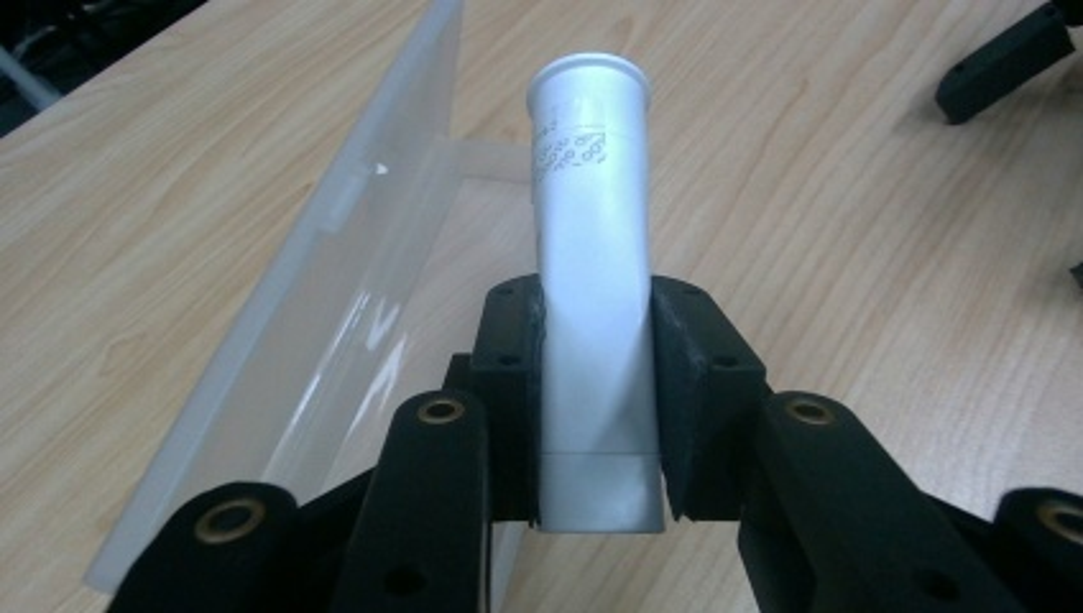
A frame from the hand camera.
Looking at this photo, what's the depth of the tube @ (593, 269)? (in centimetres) roughly 9.6 centimetres
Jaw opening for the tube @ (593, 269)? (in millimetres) roughly 18 millimetres
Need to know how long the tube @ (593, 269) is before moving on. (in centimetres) roughly 8.7 centimetres
